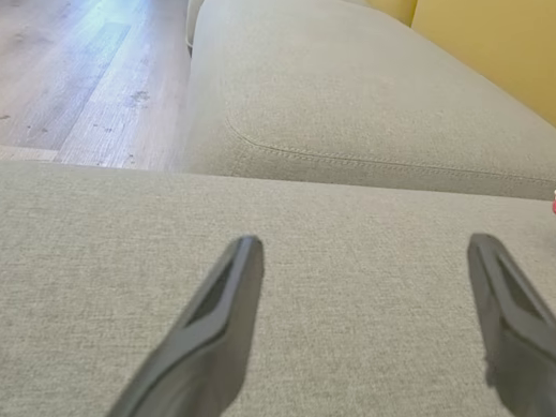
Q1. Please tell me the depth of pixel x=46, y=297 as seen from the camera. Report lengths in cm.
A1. 24.3 centimeters.

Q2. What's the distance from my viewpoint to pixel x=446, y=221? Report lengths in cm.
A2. I'd say 36.6 centimeters.

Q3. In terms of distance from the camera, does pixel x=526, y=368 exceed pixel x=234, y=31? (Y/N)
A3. N

